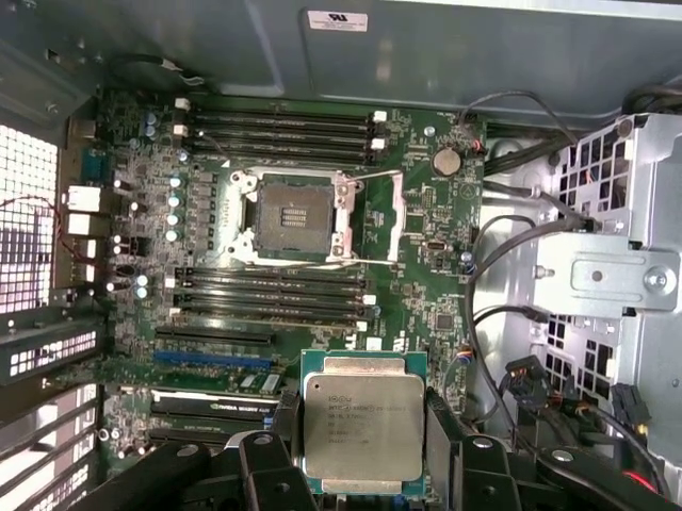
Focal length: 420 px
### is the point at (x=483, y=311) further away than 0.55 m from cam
Nope

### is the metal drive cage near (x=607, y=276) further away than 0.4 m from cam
Nope

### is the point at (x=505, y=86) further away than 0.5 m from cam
Nope

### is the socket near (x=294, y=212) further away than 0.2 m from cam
Yep

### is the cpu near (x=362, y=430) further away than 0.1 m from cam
Yep

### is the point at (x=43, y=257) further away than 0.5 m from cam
Nope

